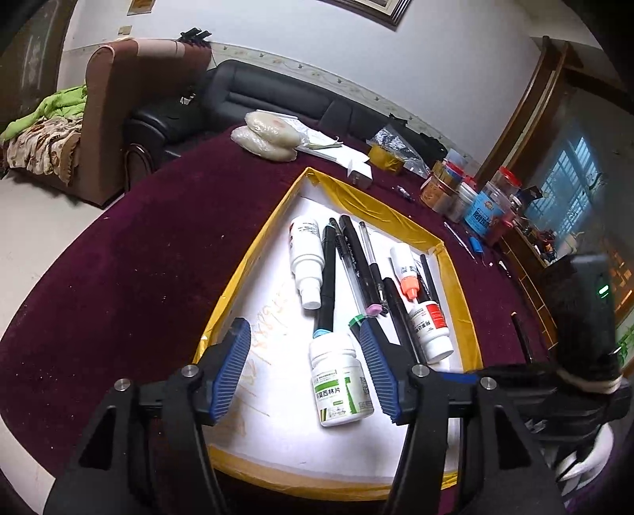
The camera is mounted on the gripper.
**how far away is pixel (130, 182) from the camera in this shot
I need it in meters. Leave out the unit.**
1.076

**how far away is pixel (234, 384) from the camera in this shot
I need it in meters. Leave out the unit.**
0.088

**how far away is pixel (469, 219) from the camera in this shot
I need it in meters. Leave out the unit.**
0.566

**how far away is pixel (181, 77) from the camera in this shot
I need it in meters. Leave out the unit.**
1.025

